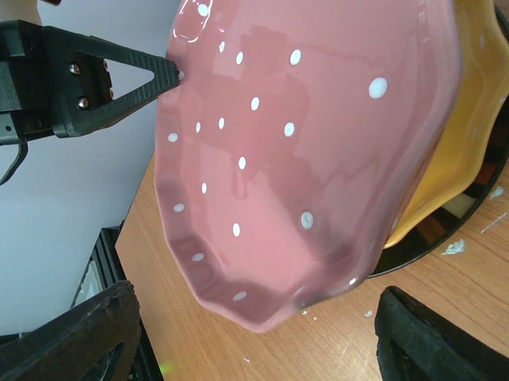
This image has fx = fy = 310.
the bowl at [299, 128] forward separation from the fingertips along the tool axis (mm)	52
left-right and up-down from the gripper's centerline to the bowl at [299, 128] (mm)	16 right, 37 up
